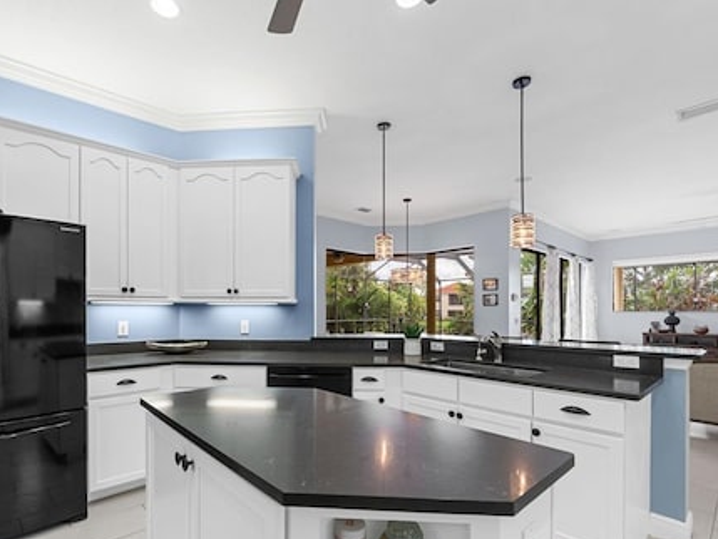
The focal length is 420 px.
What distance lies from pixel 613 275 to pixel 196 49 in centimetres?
915

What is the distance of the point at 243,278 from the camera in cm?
333

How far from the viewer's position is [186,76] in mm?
3025

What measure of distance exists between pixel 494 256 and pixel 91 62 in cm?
562

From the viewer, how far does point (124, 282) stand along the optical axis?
2981 millimetres

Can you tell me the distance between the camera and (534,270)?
7.86 m

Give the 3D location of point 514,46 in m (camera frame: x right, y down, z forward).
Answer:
(0.94, -1.37, 2.84)

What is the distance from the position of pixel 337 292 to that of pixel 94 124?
5.03m

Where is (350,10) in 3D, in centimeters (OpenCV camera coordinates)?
(-7, -141, 244)

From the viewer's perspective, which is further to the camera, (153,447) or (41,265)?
(41,265)

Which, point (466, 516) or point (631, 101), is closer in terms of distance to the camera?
point (466, 516)

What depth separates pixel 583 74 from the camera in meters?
3.21

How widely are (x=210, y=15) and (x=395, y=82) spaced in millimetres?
1364

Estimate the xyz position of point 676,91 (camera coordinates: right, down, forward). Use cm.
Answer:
(232, -130, 349)

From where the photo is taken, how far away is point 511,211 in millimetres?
6648

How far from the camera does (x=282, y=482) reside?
2.80 feet

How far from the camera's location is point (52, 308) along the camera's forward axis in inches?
87.8

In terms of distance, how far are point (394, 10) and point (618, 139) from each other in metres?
2.97

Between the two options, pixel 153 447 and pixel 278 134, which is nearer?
pixel 153 447

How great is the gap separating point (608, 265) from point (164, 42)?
9296 mm

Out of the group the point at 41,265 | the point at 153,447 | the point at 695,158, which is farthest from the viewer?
the point at 695,158

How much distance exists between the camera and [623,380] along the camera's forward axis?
2407 millimetres

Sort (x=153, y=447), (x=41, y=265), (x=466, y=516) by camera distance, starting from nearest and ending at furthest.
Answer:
(x=466, y=516) → (x=153, y=447) → (x=41, y=265)
